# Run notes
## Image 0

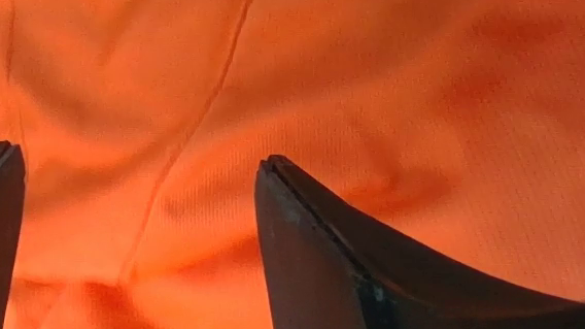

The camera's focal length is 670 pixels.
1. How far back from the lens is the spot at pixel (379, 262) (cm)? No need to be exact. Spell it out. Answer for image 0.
Nine centimetres
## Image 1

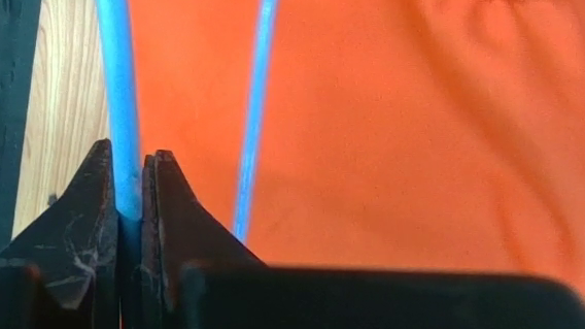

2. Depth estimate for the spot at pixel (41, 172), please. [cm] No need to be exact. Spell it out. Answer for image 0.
Twenty-two centimetres
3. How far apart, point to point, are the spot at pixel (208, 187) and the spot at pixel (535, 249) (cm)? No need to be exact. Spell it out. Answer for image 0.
Eight centimetres
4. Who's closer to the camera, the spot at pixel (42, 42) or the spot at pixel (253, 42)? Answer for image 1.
The spot at pixel (253, 42)
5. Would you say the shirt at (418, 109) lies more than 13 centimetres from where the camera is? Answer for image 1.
Yes
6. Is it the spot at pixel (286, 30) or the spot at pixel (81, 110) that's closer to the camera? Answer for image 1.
The spot at pixel (286, 30)
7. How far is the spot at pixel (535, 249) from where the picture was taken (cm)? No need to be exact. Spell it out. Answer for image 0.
Eighteen centimetres
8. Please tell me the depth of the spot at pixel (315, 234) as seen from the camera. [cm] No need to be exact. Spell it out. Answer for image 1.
Twenty-five centimetres
